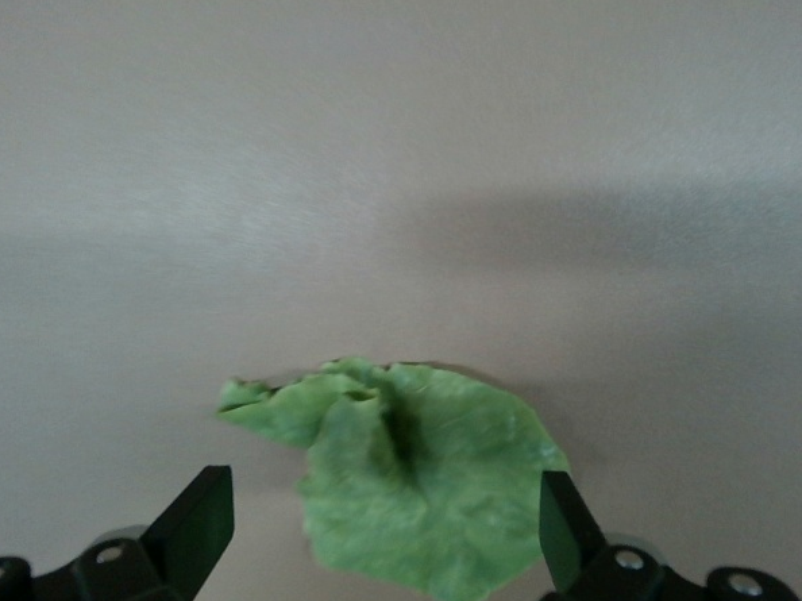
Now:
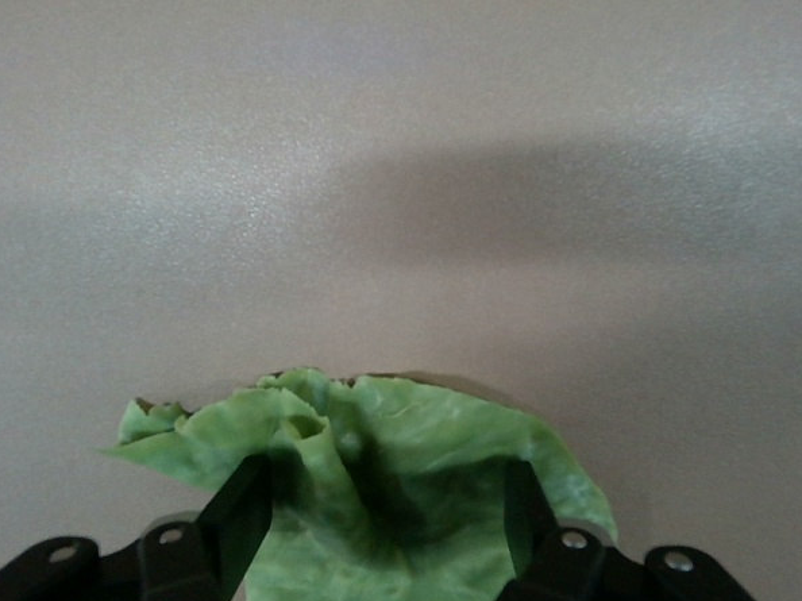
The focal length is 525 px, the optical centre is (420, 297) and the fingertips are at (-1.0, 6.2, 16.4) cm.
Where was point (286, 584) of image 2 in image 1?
[334, 514]
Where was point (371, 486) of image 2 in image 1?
[399, 441]
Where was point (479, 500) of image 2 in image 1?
[477, 453]
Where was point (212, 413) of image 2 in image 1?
[290, 392]
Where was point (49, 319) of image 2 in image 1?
[172, 318]
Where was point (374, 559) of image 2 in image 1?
[400, 494]
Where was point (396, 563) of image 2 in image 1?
[416, 497]
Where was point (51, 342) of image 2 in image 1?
[172, 334]
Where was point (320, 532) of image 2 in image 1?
[361, 476]
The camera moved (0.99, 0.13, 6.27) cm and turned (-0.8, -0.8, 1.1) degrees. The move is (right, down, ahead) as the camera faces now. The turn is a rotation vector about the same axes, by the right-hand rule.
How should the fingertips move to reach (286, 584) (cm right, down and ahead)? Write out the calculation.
Same point in image 1: (334, 514)
Lens distortion: small
Corrected for the turn = (334, 514) rotated by (0.8, 0.8, -1.1) degrees = (346, 507)
Disparity in y = 507 − 584 = -77 px
Pixels from centre = 507 − 297 = 210 px
Depth = (focal length × move down − pixels from centre × move ahead) / disparity = (525 × 0.13 − 210 × 6.27) / (-77) = (68.25 − 1316.7) / (-77) = -1248.45 / (-77) = 16.2 cm
Right of the camera = (x − centre x) × depth / focal length = (286 − 420) × 16.2 / 525 = -4.1 cm
Down from the camera = (y − centre y) × depth / focal length = (584 − 297) × 16.2 / 525 = 8.9 cm
Offset = (right, down, depth) − fingertips = (-4.1, 8.9, 16.2) − (-1.0, 6.2, 16.4) = (-3.1, 2.7, -0.2) cm
Between the fingers? no
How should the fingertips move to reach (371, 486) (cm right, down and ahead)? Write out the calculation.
Same point in image 1: (399, 441)
Lens distortion: small
Corrected for the turn = (399, 441) rotated by (0.8, 0.8, -1.1) degrees = (409, 433)
Disparity in y = 433 − 486 = -53 px
Pixels from centre = 433 − 297 = 136 px
Depth = (focal length × move down − pixels from centre × move ahead) / disparity = (525 × 0.13 − 136 × 6.27) / (-53) = (68.25 − 852.72) / (-53) = -784.47 / (-53) = 14.8 cm
Right of the camera = (x − centre x) × depth / focal length = (371 − 420) × 14.8 / 525 = -1.4 cm
Down from the camera = (y − centre y) × depth / focal length = (486 − 297) × 14.8 / 525 = 5.3 cm
Offset = (right, down, depth) − fingertips = (-1.4, 5.3, 14.8) − (-1.0, 6.2, 16.4) = (-0.4, -0.9, -1.6) cm
Between the fingers? maybe
